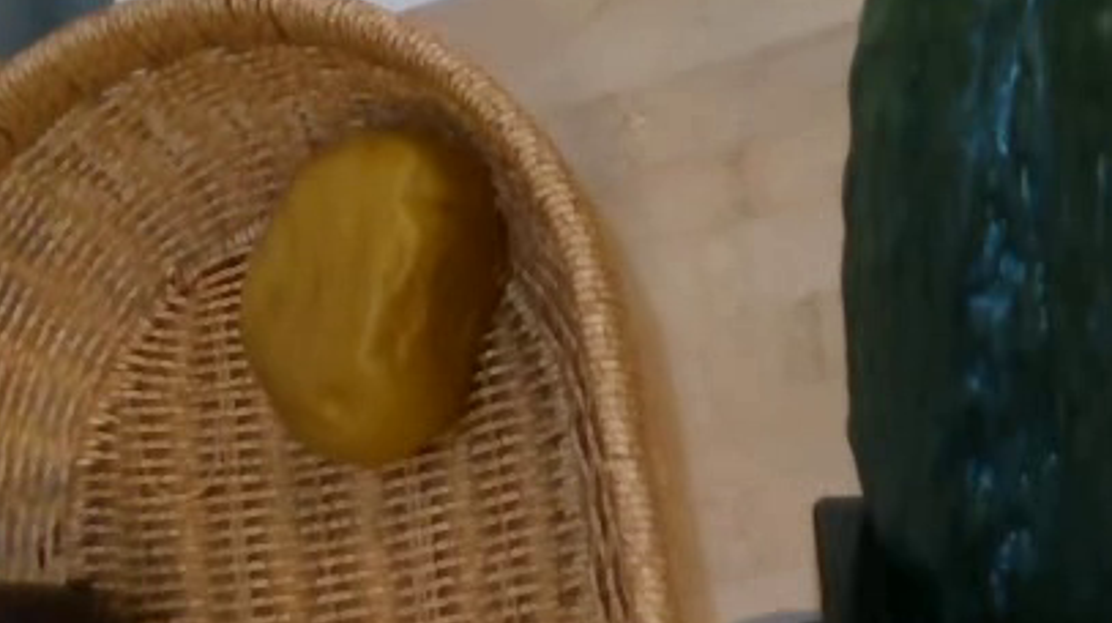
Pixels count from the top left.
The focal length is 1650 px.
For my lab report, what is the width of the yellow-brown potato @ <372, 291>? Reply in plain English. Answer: 6.4 cm wide.
